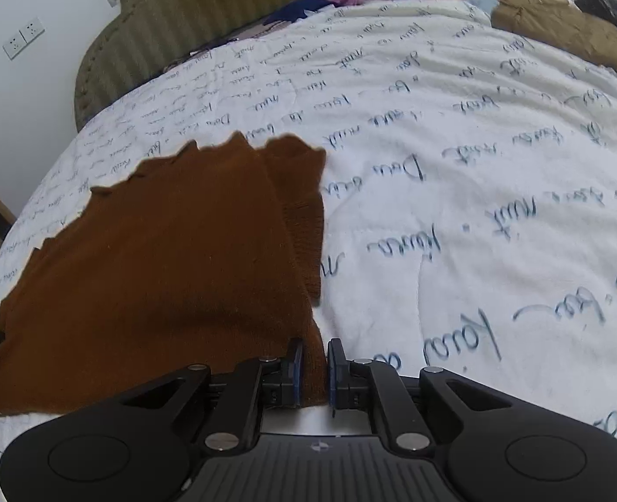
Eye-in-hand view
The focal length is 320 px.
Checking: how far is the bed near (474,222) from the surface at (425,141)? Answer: ~8.5 centimeters
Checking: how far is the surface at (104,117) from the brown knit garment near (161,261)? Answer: ~67.4 centimeters
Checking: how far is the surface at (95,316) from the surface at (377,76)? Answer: ~34.8 centimeters
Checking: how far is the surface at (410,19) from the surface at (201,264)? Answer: ~49.8 centimeters
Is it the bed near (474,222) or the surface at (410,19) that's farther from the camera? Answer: the surface at (410,19)
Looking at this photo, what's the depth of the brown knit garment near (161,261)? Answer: ~20.9 centimeters
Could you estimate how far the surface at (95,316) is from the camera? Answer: ~18.8 centimeters
